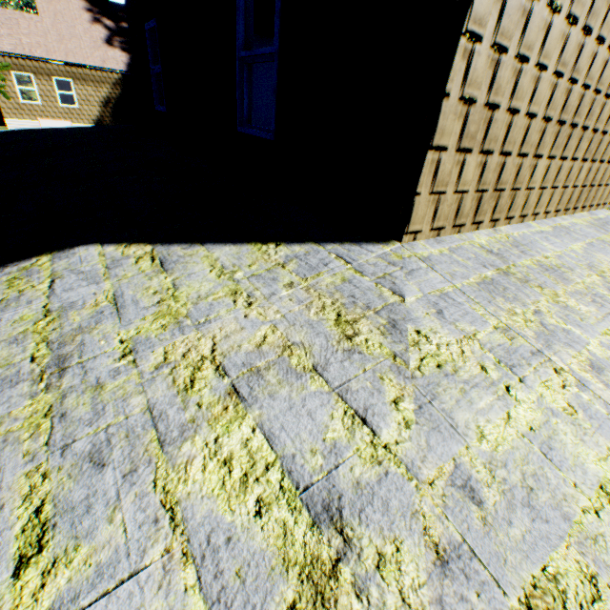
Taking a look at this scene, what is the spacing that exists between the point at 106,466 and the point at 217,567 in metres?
0.57

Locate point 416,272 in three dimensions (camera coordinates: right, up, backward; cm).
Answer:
(78, 23, -212)

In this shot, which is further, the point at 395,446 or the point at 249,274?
the point at 249,274

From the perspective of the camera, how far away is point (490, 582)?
876mm

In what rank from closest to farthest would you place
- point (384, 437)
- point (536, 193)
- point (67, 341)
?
point (384, 437) < point (67, 341) < point (536, 193)

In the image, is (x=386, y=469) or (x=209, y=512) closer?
(x=209, y=512)

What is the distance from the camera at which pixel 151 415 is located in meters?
1.31

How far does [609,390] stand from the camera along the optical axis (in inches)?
63.6

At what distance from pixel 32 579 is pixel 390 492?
43.7 inches

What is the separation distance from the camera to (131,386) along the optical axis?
4.71ft

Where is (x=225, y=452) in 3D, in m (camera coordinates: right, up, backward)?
(-0.30, -0.56, -1.16)

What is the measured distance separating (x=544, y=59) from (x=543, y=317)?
1.92 metres

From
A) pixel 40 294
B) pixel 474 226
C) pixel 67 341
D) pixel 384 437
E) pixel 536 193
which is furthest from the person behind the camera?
pixel 536 193

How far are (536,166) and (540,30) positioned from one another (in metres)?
1.23

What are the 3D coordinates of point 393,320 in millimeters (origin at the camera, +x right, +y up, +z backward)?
(490, -87, -1696)

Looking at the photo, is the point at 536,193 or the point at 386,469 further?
the point at 536,193

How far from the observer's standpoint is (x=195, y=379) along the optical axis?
1446 millimetres

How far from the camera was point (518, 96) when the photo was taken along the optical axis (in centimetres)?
229

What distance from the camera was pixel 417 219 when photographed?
7.70 ft

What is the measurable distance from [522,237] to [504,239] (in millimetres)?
326

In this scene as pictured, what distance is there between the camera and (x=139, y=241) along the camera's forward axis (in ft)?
8.79

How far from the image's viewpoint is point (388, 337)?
5.23 feet

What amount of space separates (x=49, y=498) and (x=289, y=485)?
84 cm
